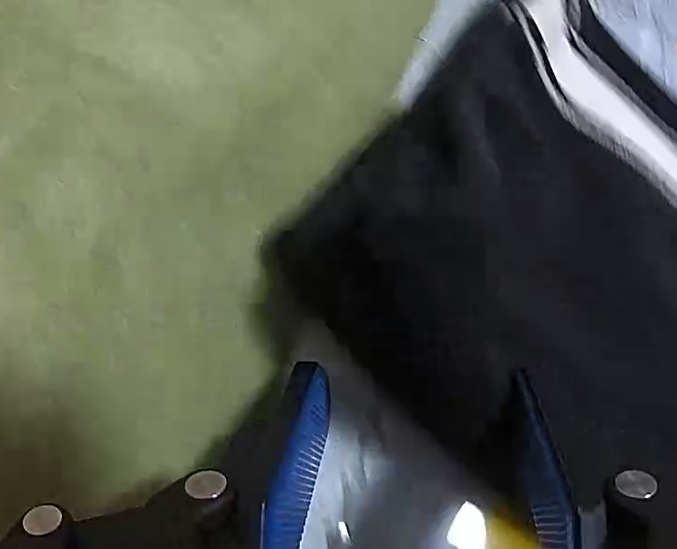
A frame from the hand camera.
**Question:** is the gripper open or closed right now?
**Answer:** It's open, with a clear gap between the two fingers.

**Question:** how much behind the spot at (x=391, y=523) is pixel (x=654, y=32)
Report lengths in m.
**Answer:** 0.199

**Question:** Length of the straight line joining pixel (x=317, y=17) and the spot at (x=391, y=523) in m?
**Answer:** 0.145

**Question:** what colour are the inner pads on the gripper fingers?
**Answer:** The finger pads are blue.

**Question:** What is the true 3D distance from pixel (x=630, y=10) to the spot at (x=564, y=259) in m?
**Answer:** 0.256

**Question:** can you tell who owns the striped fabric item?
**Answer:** No, the photo doesn't show who owns it.

